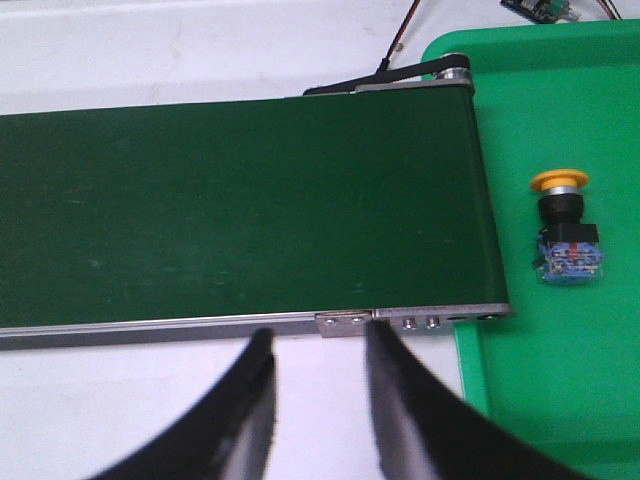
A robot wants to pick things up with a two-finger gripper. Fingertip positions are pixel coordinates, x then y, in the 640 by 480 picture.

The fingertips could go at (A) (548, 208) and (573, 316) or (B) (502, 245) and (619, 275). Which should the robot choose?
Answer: B

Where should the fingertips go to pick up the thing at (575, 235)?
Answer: [[516, 247], [586, 208]]

